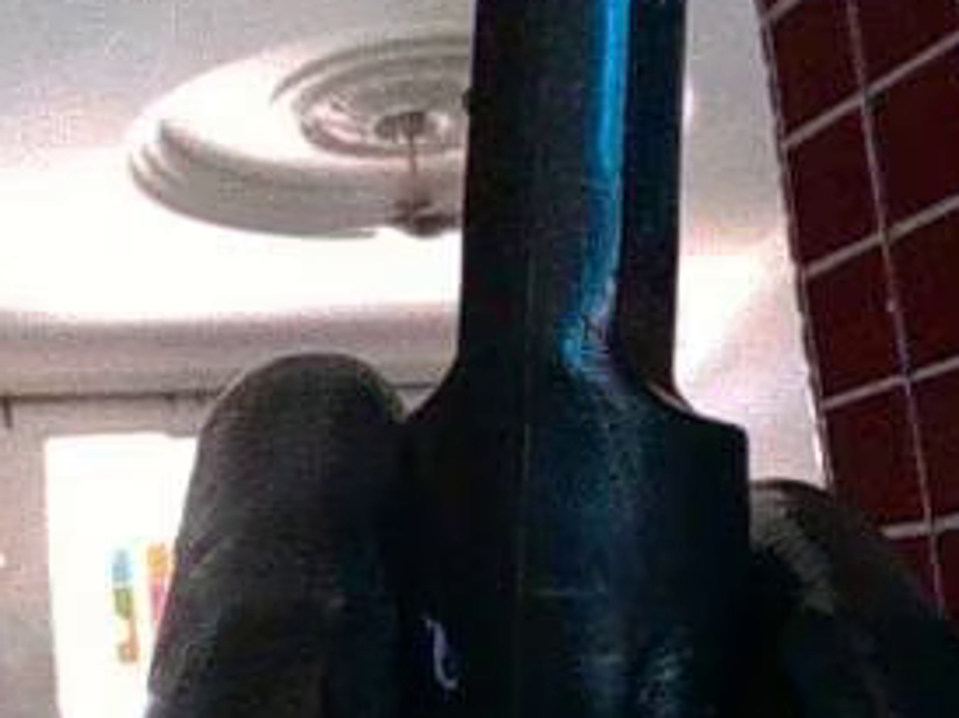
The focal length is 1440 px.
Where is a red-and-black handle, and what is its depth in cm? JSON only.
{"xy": [568, 499], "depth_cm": 7.6}
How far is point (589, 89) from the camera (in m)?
0.079
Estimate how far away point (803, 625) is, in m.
0.076
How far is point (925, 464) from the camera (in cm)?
48.8
